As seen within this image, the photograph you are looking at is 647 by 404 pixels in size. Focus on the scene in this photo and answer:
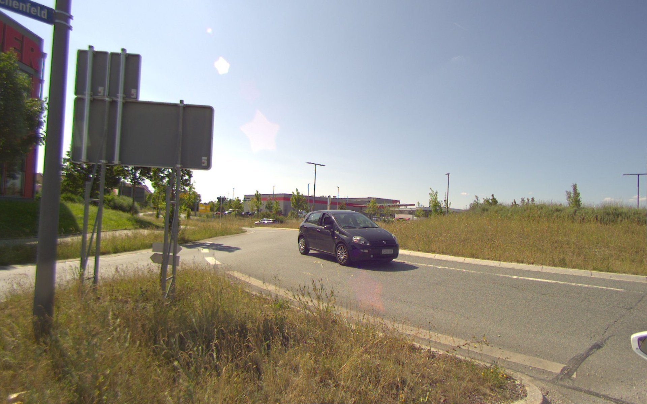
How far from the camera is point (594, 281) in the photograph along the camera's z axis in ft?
23.5

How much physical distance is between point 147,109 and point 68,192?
5869 cm

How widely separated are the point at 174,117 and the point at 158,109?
0.27 meters

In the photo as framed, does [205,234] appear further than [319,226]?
Yes

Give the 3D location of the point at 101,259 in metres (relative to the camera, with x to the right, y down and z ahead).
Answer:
(-6.03, 1.41, 8.93)

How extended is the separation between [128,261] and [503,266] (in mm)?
10001

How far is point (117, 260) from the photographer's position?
8884mm

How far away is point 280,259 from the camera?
9203mm

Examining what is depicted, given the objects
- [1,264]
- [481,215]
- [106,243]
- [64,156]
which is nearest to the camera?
[64,156]

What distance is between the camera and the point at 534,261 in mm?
9298

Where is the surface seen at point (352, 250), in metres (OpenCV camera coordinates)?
(0.73, 1.20, 9.00)

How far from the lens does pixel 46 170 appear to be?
304cm

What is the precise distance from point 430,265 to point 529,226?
7077mm

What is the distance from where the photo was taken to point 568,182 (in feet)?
56.2

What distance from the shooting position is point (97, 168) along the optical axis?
4.50 m

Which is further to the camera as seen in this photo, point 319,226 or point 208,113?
point 319,226

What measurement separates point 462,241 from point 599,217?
6302 mm

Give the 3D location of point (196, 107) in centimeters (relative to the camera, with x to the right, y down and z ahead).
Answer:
(-185, -133, 476)

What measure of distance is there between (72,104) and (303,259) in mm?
6318

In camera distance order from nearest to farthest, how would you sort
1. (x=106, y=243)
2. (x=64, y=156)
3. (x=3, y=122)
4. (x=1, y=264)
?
(x=64, y=156) < (x=1, y=264) < (x=106, y=243) < (x=3, y=122)

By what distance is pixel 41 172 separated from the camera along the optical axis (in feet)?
9.87

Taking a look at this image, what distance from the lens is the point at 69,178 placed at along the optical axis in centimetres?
3943

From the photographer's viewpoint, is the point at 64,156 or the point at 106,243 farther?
the point at 106,243
